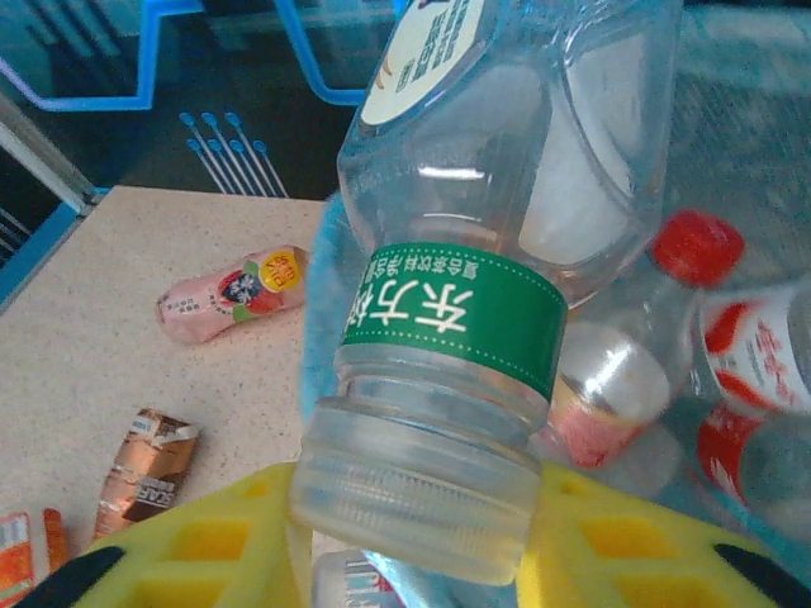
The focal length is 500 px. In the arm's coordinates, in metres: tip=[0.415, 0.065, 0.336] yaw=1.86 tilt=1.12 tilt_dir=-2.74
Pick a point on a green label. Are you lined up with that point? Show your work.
Green label: pixel (456, 318)
Where the gripper would land if it went straight down: (414, 493)
Offset right in the picture ≈ 0.013 m
Offset up in the picture ≈ 0.018 m
Picture right, in the arm's axes = (cos(yaw), sin(yaw)) = (cos(1.86), sin(1.86)) = (-0.285, 0.958)
Picture up, in the arm's axes = (-sin(yaw), cos(yaw)) = (-0.958, -0.285)
Move = offset right × picture right + offset up × picture up = 0.013 × (-0.285, 0.958) + 0.018 × (-0.958, -0.285) = (-0.021, 0.007) m
Goal = tip + move = (0.415, 0.065) + (-0.021, 0.007) = (0.394, 0.072) m
Length of the move = √((-0.021)² + 0.007²) = 0.022 m
Lined up (within 0.02 m)? 0.022 ≥ 0.02, so no
